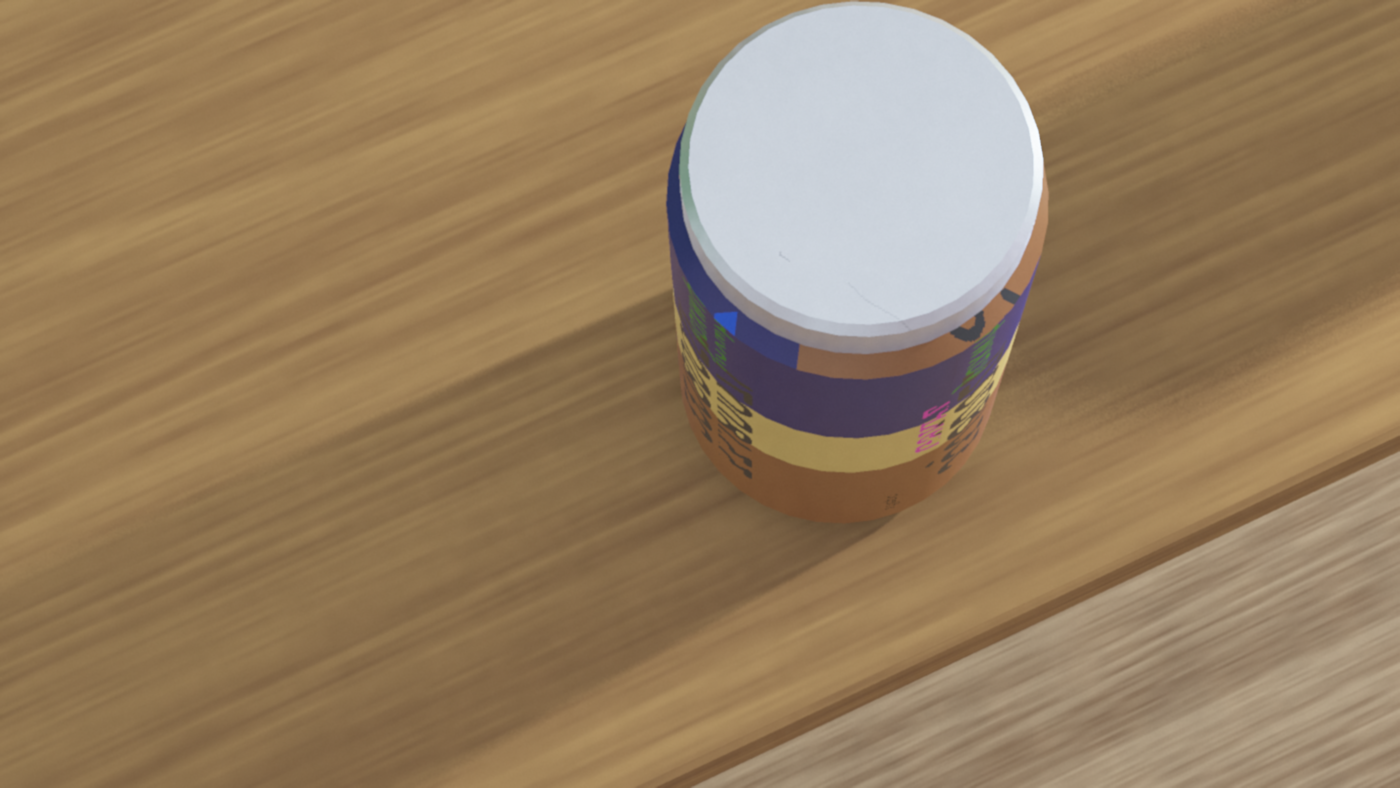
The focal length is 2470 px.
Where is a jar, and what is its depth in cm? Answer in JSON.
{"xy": [851, 256], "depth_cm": 51.3}
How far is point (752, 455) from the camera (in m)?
0.605
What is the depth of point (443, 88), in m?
0.686
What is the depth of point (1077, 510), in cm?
64.5
